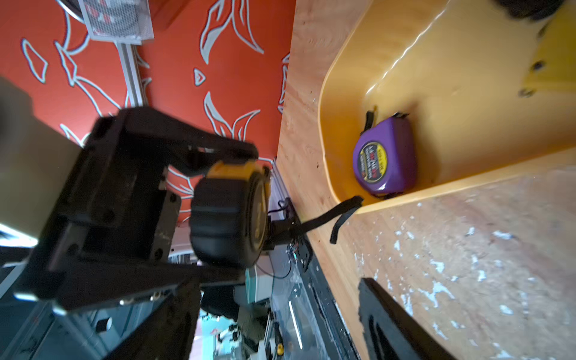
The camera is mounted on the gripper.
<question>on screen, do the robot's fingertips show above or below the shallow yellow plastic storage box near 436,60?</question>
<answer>Below</answer>
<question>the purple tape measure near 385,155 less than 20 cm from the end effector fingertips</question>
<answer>Yes</answer>
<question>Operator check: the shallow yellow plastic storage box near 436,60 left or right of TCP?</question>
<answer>Right</answer>
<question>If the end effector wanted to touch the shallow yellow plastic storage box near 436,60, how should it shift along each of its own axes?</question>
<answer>Right 14.1 cm, up 9.3 cm, forward 14.8 cm</answer>
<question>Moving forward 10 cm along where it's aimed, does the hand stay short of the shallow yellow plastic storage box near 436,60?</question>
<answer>Yes</answer>
